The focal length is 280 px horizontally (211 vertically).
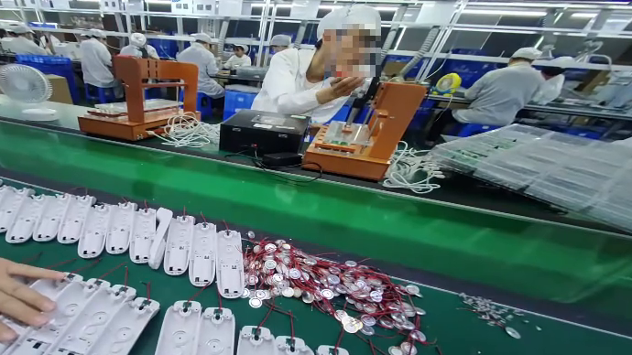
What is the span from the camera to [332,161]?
2.518 feet

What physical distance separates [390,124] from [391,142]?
2.19 inches

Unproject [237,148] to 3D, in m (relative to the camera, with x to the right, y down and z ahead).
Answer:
(-0.237, -0.117, 0.839)

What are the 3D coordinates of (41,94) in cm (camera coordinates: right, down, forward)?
(-90.9, -38.5, 77.7)

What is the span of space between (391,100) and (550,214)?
495 millimetres

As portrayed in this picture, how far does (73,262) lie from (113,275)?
69 mm

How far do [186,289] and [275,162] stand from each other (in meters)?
0.504

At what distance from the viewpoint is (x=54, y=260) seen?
11.18 inches

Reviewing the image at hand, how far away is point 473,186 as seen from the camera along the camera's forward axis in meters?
0.837

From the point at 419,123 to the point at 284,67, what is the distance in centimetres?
362.8

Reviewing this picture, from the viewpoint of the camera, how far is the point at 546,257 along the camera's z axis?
0.806 m

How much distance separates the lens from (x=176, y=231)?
0.384 metres

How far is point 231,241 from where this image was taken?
39.4 cm

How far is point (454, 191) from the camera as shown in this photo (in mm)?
834

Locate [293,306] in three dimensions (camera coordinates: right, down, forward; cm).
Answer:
(-2.6, 20.6, 32.7)

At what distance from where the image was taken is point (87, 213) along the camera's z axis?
371 mm

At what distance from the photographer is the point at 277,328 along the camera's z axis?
0.285m
